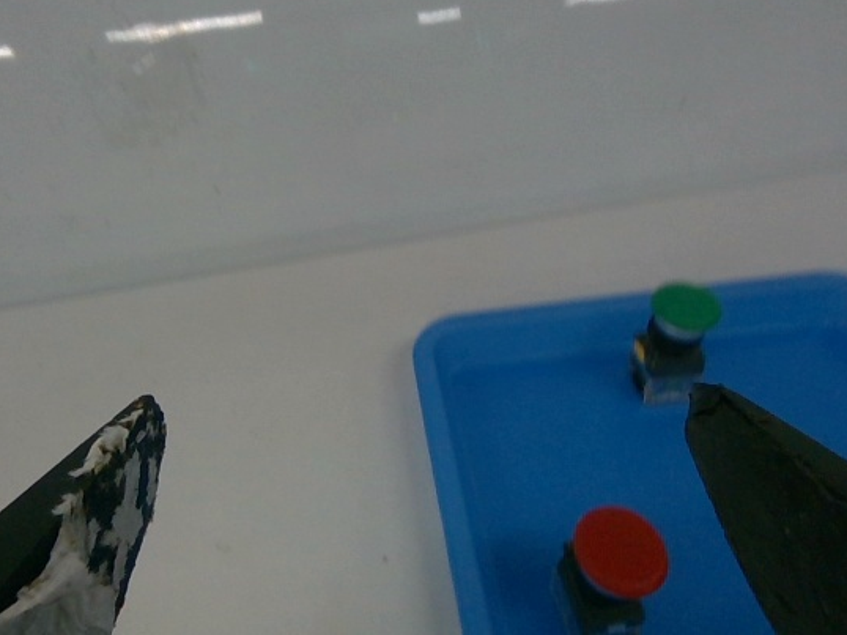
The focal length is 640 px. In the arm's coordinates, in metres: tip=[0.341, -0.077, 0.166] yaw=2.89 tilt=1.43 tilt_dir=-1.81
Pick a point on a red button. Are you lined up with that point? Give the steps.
Red button: pixel (621, 553)
Spot straight below the gripper: below the picture
Offset right in the picture: about 0.080 m
Offset up in the picture: about 0.065 m
Picture right, in the arm's axes = (cos(yaw), sin(yaw)) = (cos(2.89), sin(2.89)) = (-0.969, 0.249)
Picture up, in the arm's axes = (-sin(yaw), cos(yaw)) = (-0.249, -0.969)
Move = offset right * picture right + offset up * picture up = 0.080 * (-0.969, 0.249) + 0.065 * (-0.249, -0.969) = (-0.094, -0.043) m
New position = tip + move = (0.341, -0.077) + (-0.094, -0.043) = (0.247, -0.120) m
Length of the move = sqrt((-0.094)^2 + (-0.043)^2) = 0.103 m
Lined up (within 0.02 m)? 0.103 >= 0.02, so no
